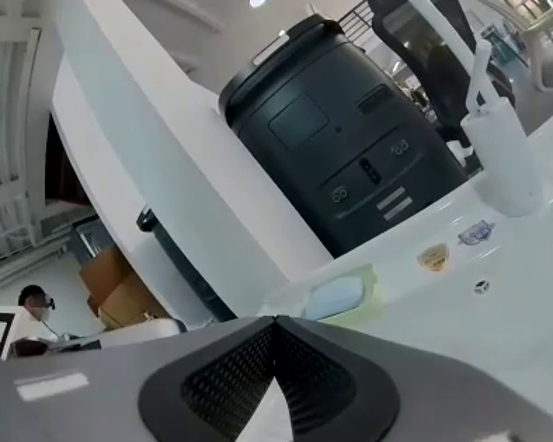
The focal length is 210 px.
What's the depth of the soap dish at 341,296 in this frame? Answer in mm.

It's roughly 268 millimetres from the lens.

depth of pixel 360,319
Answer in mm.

235 millimetres.

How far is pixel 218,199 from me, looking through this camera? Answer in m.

Maybe 0.408 metres.

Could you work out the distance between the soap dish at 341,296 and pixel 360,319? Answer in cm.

Just about 4.0 centimetres.

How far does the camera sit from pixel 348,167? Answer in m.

0.590 metres from the camera.

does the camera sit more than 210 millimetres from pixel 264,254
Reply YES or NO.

YES

